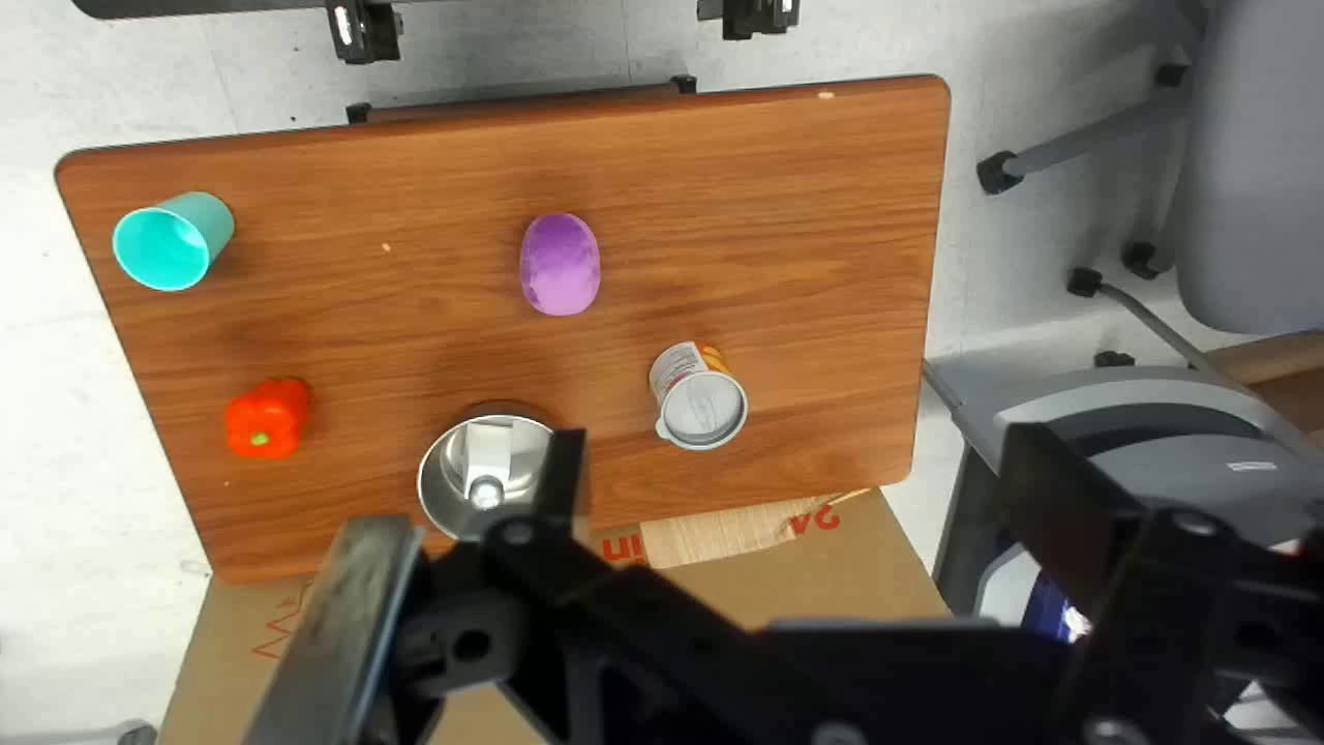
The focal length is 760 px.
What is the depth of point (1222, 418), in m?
1.078
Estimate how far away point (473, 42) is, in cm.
110.2
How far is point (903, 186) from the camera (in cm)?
56.5
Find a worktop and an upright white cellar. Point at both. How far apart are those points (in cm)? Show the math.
Worktop: at (807, 208), depth ≈ 55.9 cm
Upright white cellar: at (487, 454), depth ≈ 55.4 cm
Offset in the image plane ≈ 29.6 cm
Depth offset = 55.9 − 55.4 = 0.5 cm
Total distance = √(offset in the image plane² + depth offset²) = √(29.6² + 0.5²) = 29.6 cm
